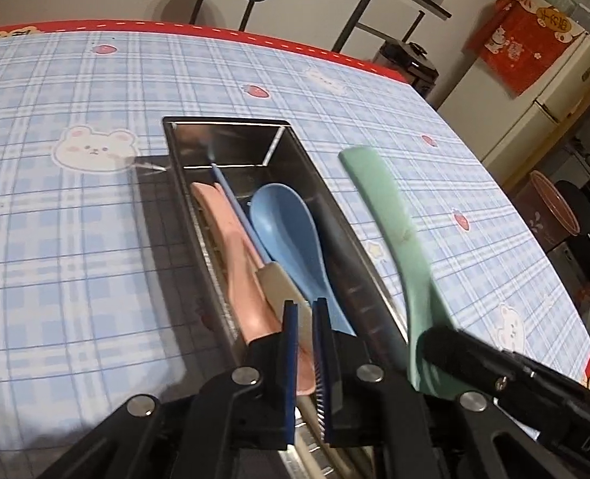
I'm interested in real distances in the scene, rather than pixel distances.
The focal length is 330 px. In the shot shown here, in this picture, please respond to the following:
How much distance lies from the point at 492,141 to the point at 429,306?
69.23 inches

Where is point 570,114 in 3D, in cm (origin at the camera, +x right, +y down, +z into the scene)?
(165.1, -74.3, 137.8)

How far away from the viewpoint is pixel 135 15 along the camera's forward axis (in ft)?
2.754

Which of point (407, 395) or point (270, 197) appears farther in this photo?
point (270, 197)

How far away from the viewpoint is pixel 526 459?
0.046 m

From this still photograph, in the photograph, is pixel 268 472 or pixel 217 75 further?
pixel 217 75

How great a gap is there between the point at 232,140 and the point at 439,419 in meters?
0.212

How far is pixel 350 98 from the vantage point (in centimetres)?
42.1

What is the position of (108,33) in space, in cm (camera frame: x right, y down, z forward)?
(-22.8, -24.7, 29.9)

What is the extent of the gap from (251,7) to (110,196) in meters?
0.931

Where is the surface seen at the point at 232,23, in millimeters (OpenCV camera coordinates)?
(-228, -765, 990)

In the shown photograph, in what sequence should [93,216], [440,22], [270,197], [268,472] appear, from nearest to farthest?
[268,472] < [93,216] < [270,197] < [440,22]

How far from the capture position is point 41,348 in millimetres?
122

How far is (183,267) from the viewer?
185 mm

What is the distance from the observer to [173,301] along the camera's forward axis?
17.0cm

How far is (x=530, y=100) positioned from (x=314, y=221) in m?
1.684

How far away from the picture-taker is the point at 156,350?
0.495 feet

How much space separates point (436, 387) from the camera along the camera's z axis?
12.6 centimetres

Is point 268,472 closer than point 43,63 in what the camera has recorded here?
Yes

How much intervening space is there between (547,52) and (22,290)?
6.328ft

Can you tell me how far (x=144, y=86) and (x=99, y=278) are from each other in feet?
0.654

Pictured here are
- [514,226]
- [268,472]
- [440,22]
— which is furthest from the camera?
[440,22]

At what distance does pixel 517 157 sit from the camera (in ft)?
5.103
